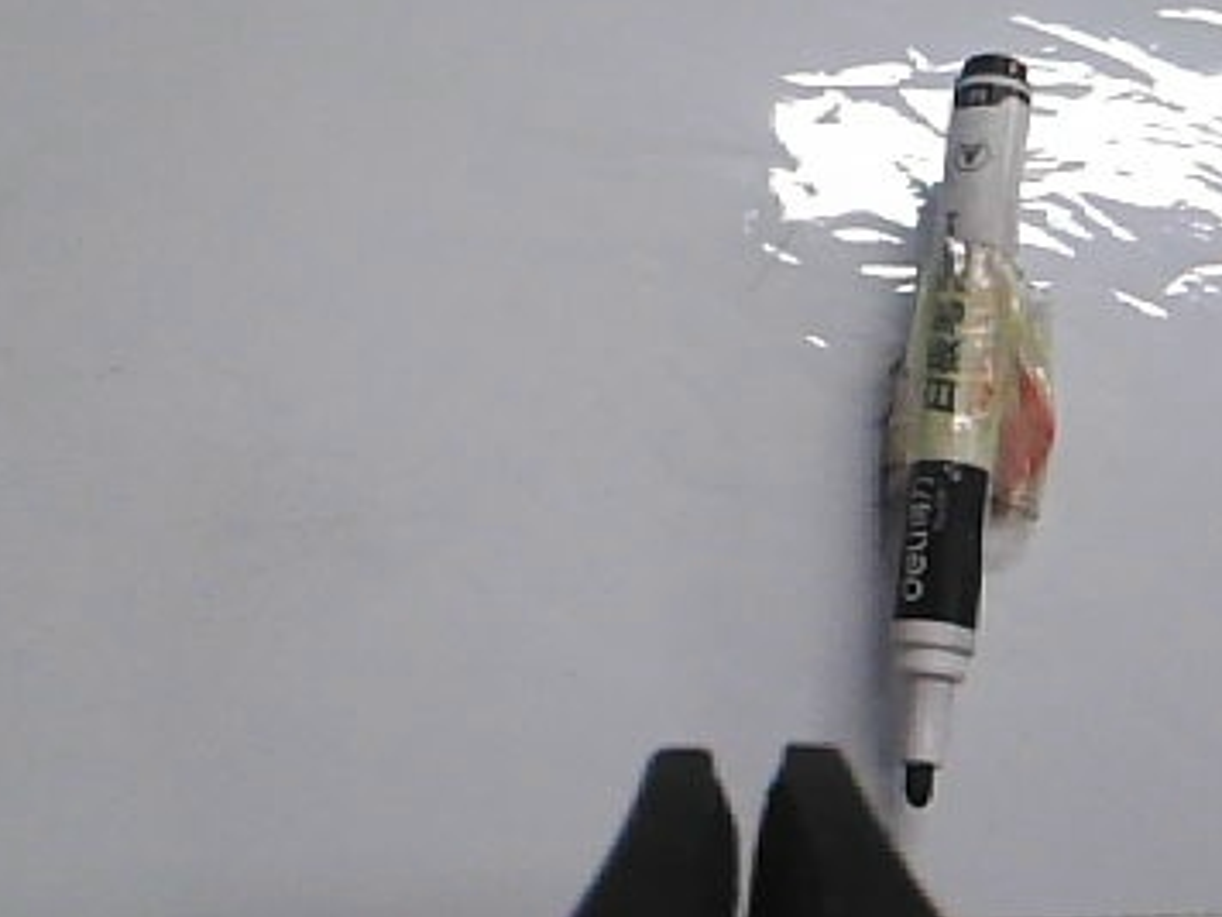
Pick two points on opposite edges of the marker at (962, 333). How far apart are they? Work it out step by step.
True size ≈ 13.7 cm
Opposite edges: (924, 802), (986, 56)
Apparent size = √((986 - 924)² + (802 - 56)²) = 749 px
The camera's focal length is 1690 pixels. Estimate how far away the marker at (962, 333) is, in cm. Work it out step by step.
Depth = focal length × true size / apparent size = 1690 × 13.7 / 749 = 30.9 cm
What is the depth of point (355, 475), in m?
0.314
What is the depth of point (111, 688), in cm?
29.8
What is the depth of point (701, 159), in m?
0.340
